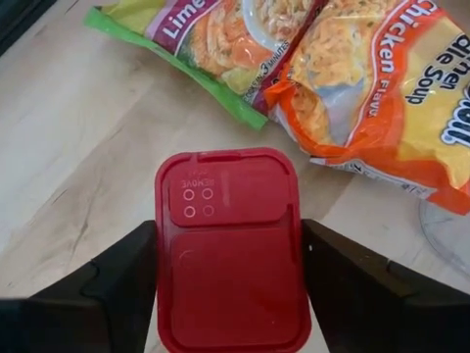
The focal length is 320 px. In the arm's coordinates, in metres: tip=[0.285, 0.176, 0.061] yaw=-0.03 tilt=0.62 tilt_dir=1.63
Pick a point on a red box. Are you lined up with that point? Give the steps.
Red box: pixel (230, 249)
Where the gripper would land if lowered vertically: (233, 234)
Offset right in the picture ~ -0.001 m
Offset up in the picture ~ -0.006 m
Picture right, in the arm's axes = (cos(yaw), sin(yaw)) = (cos(-0.03), sin(-0.03)) = (1.000, -0.030)
Picture up, in the arm's axes = (-sin(yaw), cos(yaw)) = (0.030, 1.000)
Move = offset right * picture right + offset up * picture up = -0.001 * (1.000, -0.030) + (-0.006) * (0.030, 1.000) = (-0.001, -0.006) m
Target = tip + move = (0.285, 0.176) + (-0.001, -0.006) = (0.284, 0.170) m
Distance to move = sqrt((-0.001)**2 + (-0.006)**2) = 0.006 m
Lined up (within 0.02 m)? 0.006 < 0.02, so yes
